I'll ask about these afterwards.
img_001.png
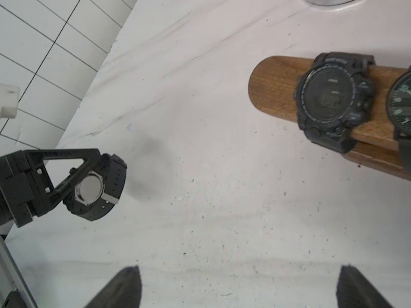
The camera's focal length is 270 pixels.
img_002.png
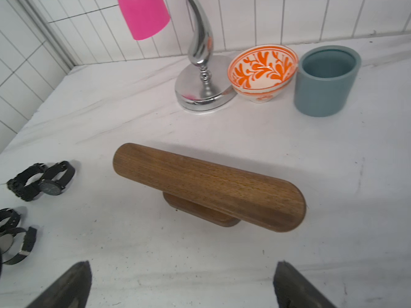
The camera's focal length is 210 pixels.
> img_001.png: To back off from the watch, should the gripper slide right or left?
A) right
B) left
B
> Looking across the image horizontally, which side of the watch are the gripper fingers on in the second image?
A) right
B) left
A
